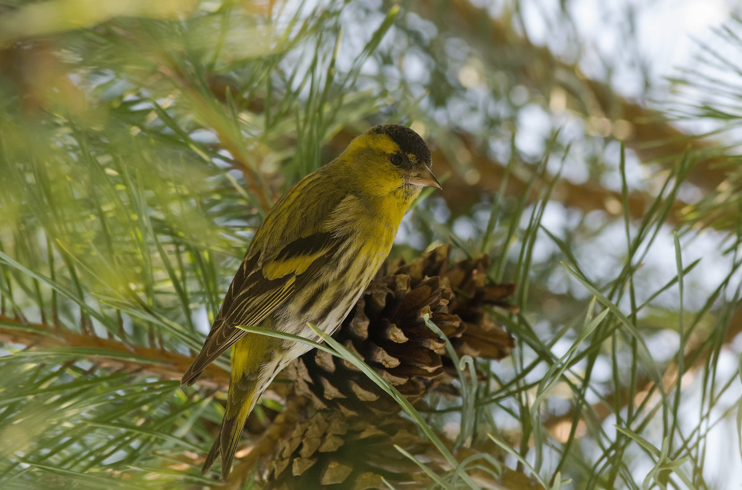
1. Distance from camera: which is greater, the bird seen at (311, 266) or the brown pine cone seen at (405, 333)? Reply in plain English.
Of the two, the bird seen at (311, 266) and the brown pine cone seen at (405, 333), the farther is the bird.
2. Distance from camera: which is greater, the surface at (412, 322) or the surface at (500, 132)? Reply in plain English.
Of the two, the surface at (412, 322) and the surface at (500, 132), the farther is the surface at (500, 132).
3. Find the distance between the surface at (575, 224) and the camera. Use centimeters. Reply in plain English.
The camera depth at the surface at (575, 224) is 39.9 centimeters.
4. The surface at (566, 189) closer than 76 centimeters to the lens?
Yes.
